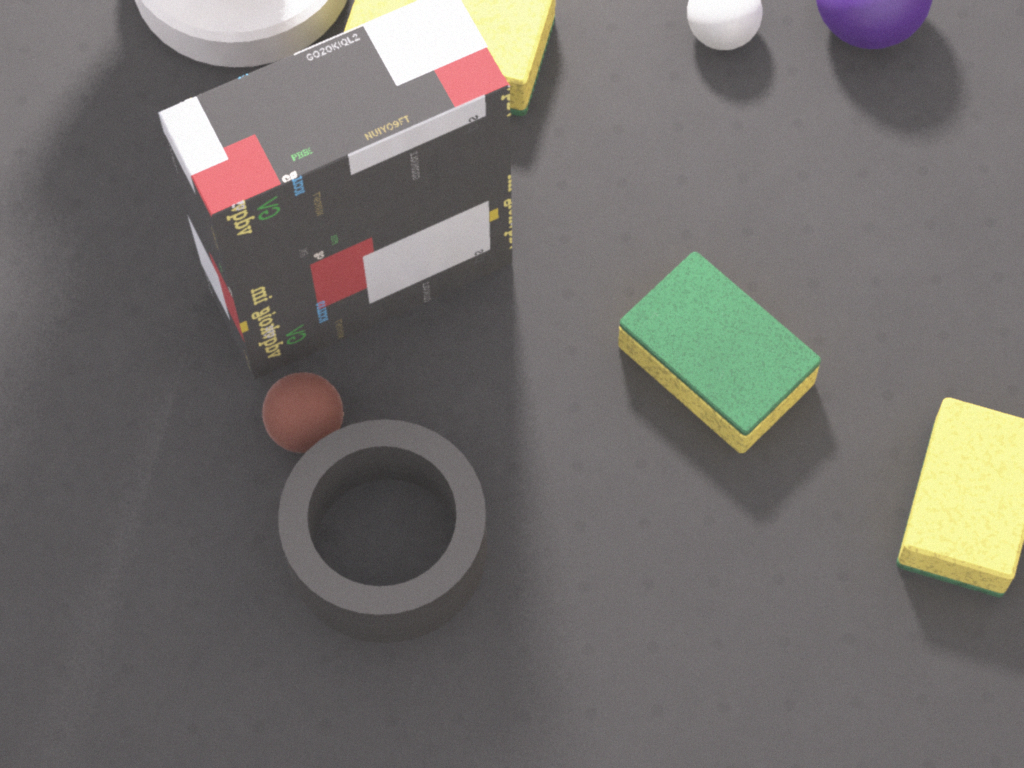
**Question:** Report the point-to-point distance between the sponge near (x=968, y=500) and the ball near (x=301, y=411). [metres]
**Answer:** 0.35

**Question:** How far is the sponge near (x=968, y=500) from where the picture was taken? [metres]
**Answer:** 1.23

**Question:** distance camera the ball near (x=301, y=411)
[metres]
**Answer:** 1.25

